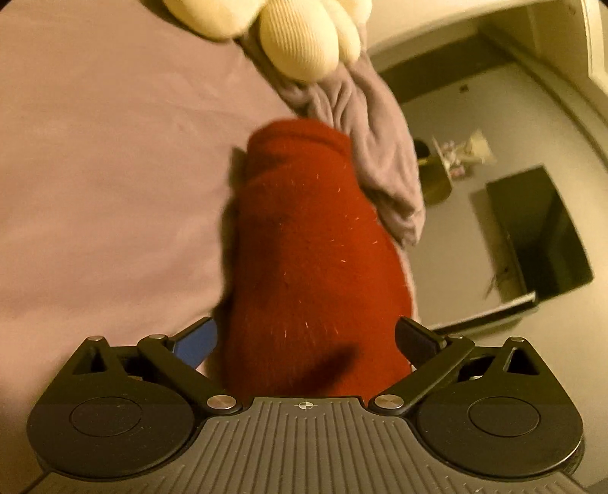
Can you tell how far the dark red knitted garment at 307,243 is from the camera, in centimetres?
It's 20.3 centimetres away.
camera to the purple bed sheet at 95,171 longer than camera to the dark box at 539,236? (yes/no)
no
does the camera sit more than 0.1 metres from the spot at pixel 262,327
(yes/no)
yes
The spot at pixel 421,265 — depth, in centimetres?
I'd estimate 197.2 centimetres.
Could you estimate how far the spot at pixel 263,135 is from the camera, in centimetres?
Roughly 26.4 centimetres.
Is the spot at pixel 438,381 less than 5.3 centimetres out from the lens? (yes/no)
no
